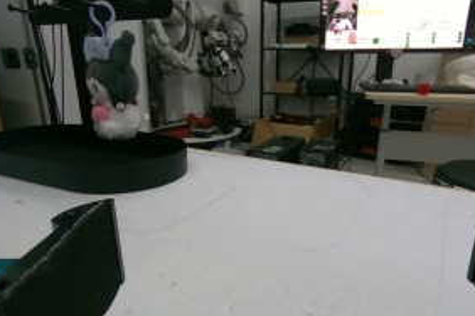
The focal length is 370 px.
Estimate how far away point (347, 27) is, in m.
1.598
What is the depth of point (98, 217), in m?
0.080
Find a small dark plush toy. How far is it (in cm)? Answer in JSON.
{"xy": [113, 84], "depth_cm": 42.4}
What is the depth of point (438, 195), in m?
0.370
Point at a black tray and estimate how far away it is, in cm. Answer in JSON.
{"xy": [108, 173], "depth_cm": 36.2}
